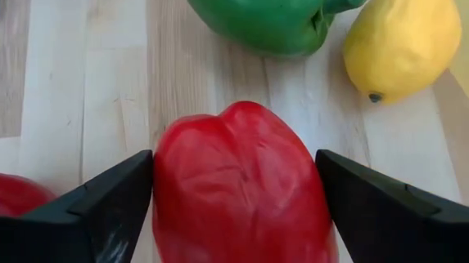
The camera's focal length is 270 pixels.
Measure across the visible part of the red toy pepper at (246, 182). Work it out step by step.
True size ≈ 5.9 cm
Edges: (155, 182), (320, 182)
Apparent size = 320 − 155 = 165 px
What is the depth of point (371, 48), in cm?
12.9
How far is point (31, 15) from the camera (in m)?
0.191
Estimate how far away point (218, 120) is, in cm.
10.1
